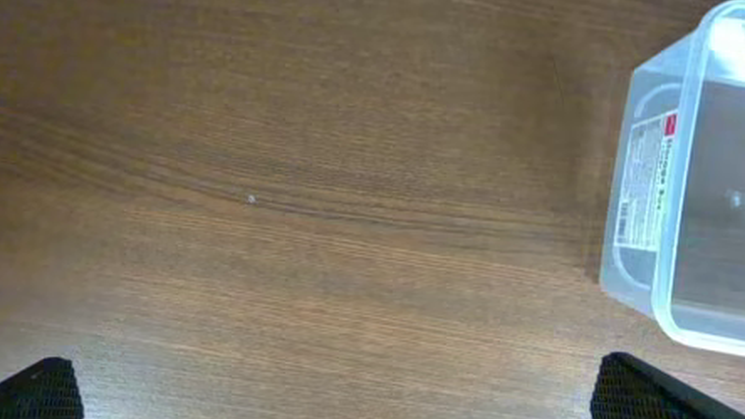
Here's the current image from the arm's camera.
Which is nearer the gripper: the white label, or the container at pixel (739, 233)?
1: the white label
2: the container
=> 1
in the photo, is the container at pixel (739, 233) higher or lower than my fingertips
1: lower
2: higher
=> 2
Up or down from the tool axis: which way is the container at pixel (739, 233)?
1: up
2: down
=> 2
